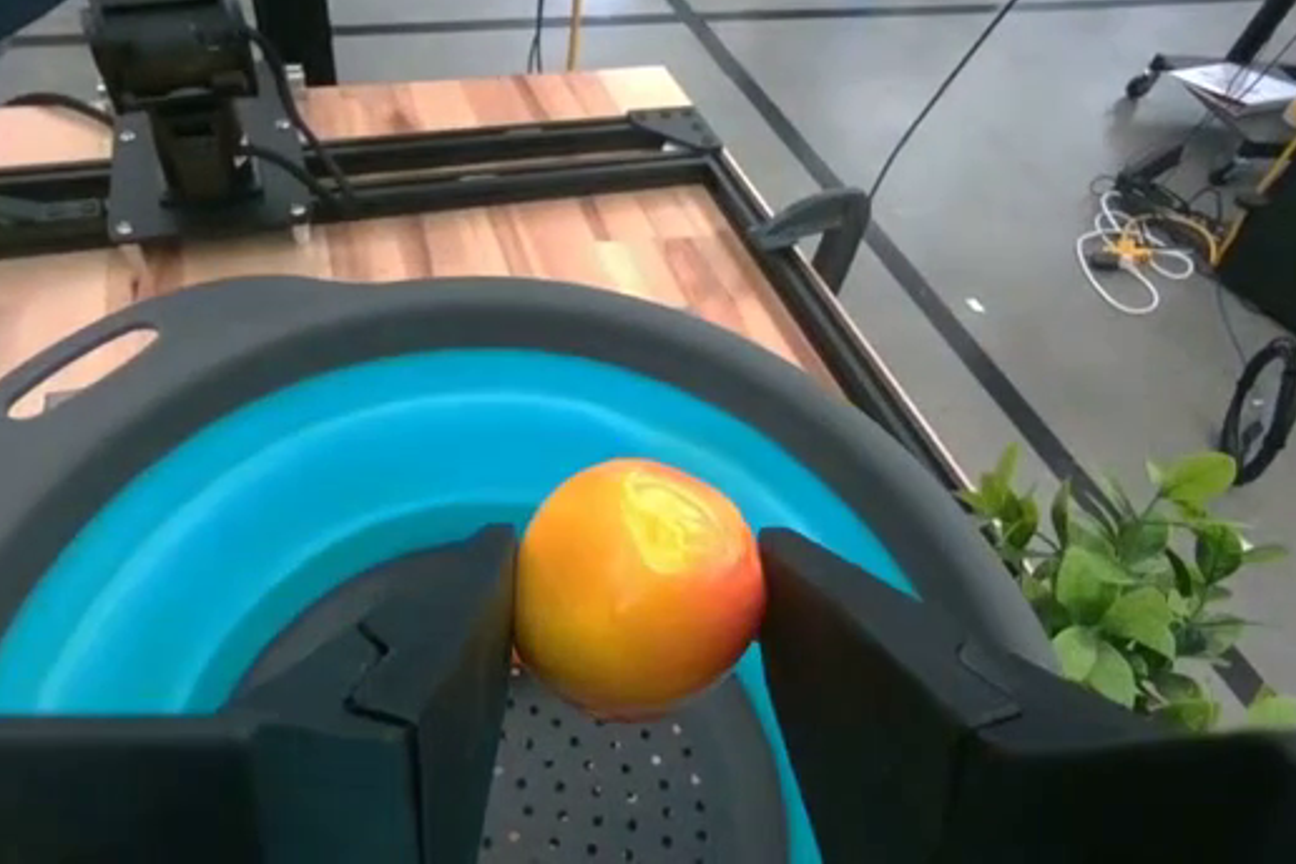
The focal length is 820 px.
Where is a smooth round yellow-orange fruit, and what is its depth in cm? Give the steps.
Location: (639, 599)
Edge pixels: (639, 460), (639, 717)
Apparent span = 717 - 460 = 257 px
Actual span ~ 3.1 cm
Depth = focal length * actual span / apparent span = 820 * 3.1 / 257 = 9.9 cm
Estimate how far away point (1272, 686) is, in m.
1.36
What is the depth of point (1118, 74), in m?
2.83
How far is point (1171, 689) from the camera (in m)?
0.27
